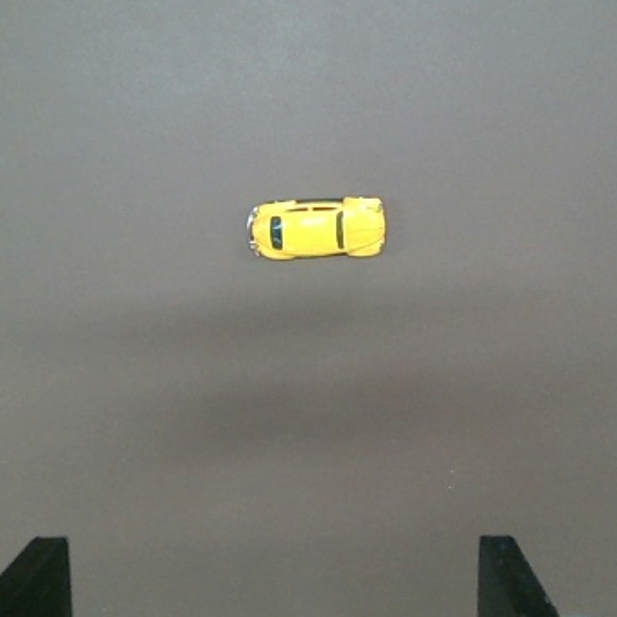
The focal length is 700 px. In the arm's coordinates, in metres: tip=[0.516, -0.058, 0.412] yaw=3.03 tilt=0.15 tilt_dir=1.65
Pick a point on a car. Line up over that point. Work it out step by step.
Car: at (285, 228)
Going straight down, the gripper lands at: (292, 251)
Gap right in the picture ≈ -0.005 m
Gap up in the picture ≈ 0.019 m
Picture right, in the arm's axes = (cos(yaw), sin(yaw)) = (cos(3.03), sin(3.03)) = (-0.994, 0.111)
Picture up, in the arm's axes = (-sin(yaw), cos(yaw)) = (-0.111, -0.994)
Move = gap right × picture right + gap up × picture up = -0.005 × (-0.994, 0.111) + 0.019 × (-0.111, -0.994) = (0.003, -0.019) m
New position = tip + move = (0.516, -0.058) + (0.003, -0.019) = (0.519, -0.077) m
Length of the move = √(0.003² + (-0.019)²) = 0.019 m
Lined up before the move (within 0.02 m)? 0.019 < 0.02, so yes
